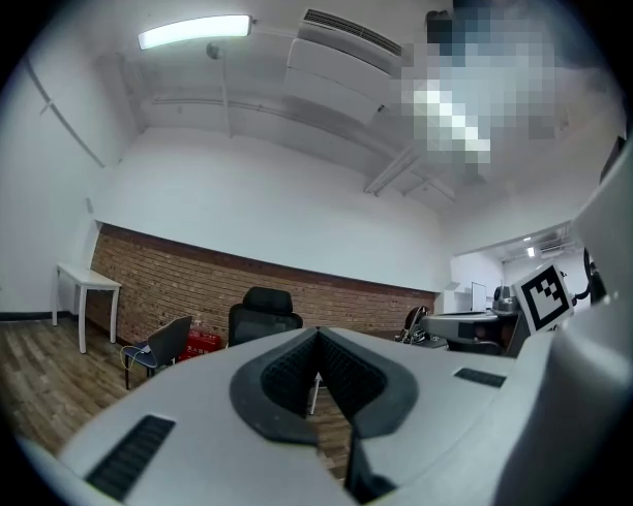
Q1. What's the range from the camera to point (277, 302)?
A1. around 1.037 meters

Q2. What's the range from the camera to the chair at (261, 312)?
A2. around 1.005 meters

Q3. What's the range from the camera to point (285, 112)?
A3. around 1.456 meters

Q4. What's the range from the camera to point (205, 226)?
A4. around 1.412 meters

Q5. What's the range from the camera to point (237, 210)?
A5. around 1.549 meters

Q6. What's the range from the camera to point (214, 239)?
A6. around 1.425 meters

